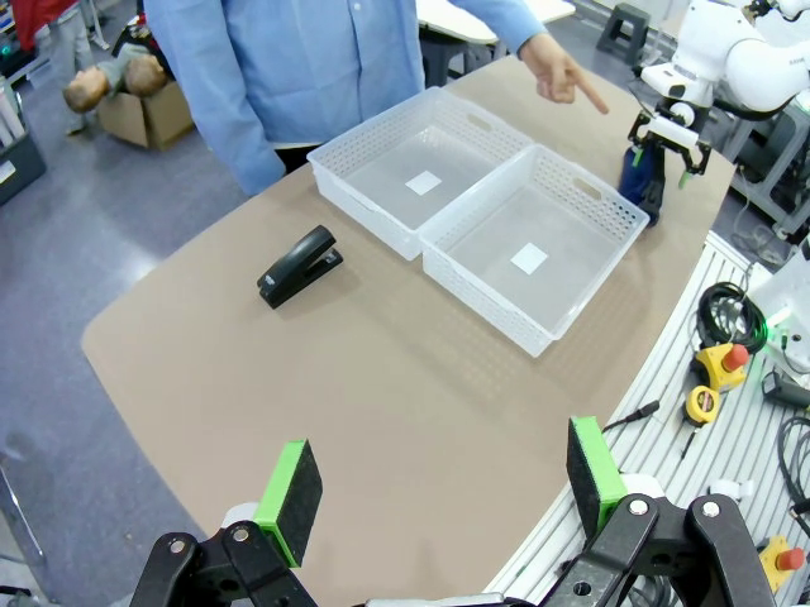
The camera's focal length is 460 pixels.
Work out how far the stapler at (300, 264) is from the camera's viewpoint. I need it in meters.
0.561 m.

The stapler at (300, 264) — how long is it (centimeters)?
11.9 cm.

